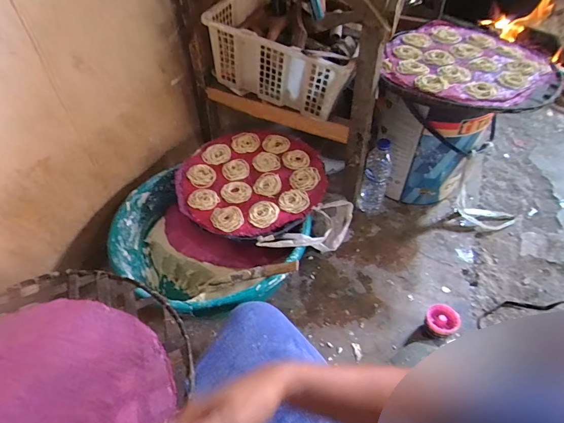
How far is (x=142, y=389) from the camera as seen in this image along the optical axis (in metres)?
0.454

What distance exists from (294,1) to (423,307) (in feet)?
2.965

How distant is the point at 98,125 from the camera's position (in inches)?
30.01

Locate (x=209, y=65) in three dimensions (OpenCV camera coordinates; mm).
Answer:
(-190, -381, 910)

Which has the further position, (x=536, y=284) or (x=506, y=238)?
(x=506, y=238)

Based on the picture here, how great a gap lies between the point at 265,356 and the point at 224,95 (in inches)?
27.25

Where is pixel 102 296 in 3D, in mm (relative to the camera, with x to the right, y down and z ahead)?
(-284, 134, 550)

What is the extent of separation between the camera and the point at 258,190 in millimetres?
818

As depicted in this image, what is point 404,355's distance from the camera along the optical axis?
2.239 feet

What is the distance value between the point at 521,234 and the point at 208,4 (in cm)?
100.7

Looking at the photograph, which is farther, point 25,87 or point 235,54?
point 235,54

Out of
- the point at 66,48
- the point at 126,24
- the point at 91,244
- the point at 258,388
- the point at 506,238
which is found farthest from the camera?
the point at 506,238

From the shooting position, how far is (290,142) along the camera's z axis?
93.4cm

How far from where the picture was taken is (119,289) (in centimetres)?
55.7

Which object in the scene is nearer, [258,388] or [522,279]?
[258,388]

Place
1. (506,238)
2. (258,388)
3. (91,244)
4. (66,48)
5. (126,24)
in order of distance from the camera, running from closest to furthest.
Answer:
(258,388)
(66,48)
(126,24)
(91,244)
(506,238)

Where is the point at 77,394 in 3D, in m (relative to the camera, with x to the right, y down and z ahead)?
(-0.266, 0.239, 0.454)

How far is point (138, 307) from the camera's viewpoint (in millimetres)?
538

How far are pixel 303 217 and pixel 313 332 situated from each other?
252 mm

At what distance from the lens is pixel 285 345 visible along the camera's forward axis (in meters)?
0.534

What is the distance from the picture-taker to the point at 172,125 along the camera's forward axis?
98.0cm

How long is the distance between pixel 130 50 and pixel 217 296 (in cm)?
57.7

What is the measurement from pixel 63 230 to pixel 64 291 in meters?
0.263
